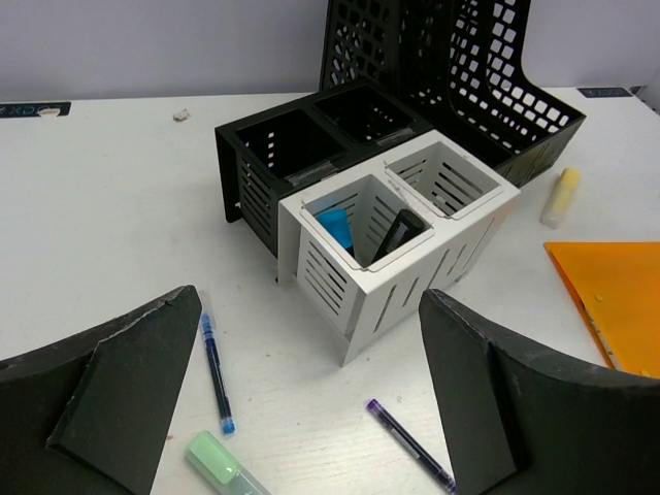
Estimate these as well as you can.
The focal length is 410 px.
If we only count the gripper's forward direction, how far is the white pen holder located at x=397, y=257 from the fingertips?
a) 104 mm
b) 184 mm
a
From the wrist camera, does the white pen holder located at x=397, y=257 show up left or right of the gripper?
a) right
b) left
a
